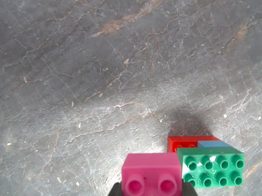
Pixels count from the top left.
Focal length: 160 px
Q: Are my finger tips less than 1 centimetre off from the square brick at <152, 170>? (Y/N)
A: N
